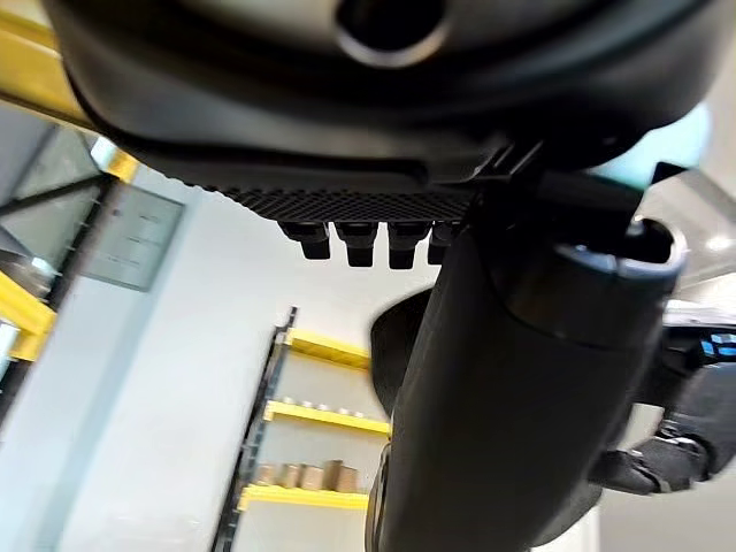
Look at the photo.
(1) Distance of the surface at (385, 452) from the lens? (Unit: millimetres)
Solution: 109 millimetres.
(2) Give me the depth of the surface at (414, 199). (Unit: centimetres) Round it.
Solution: 7 centimetres.
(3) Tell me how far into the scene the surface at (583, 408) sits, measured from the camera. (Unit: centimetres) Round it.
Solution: 7 centimetres.
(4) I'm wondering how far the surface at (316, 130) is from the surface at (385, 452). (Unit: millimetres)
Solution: 93 millimetres.
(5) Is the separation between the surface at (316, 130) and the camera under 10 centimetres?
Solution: Yes.
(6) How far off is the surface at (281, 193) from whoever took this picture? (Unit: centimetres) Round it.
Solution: 7 centimetres.
